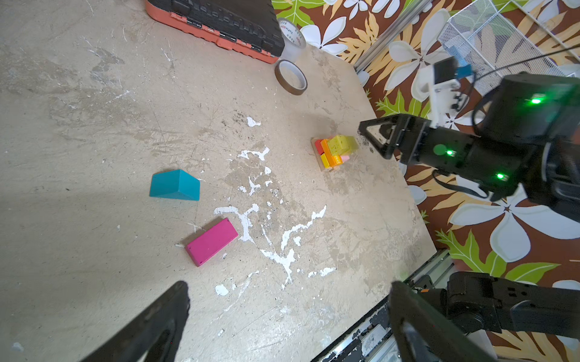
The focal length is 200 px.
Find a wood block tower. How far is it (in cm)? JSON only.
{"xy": [334, 150], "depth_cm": 42.3}
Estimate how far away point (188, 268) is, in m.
0.25
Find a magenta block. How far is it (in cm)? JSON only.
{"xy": [211, 241], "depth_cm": 26.1}
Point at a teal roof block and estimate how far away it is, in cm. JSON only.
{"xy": [175, 185], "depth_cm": 25.2}
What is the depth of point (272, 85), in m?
0.48
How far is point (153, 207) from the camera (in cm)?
25.2
